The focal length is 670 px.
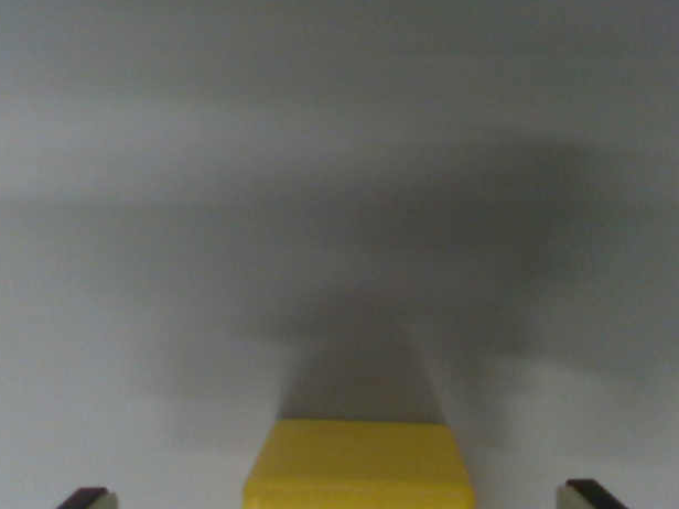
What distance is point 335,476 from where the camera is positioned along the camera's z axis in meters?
0.130

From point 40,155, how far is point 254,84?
0.056 m

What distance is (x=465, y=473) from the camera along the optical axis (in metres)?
0.134

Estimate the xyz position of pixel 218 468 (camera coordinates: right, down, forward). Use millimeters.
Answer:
(-30, 54, 171)

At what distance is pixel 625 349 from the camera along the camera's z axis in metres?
0.166

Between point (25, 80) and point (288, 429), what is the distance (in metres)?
0.106

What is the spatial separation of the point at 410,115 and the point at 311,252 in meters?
0.042

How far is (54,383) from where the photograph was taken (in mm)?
171

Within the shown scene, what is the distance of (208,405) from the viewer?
0.558 ft

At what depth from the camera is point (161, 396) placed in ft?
0.559

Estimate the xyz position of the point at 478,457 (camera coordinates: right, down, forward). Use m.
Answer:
(0.035, 0.051, 0.168)

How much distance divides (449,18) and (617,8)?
4.0 centimetres

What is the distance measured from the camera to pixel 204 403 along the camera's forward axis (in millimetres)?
170

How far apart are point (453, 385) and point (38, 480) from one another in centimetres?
10.8

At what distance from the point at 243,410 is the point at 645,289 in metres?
0.104

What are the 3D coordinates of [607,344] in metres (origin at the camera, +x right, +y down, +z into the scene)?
(0.066, 0.022, 0.166)

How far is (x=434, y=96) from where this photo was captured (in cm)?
16.4

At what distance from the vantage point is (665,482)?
16.7 centimetres
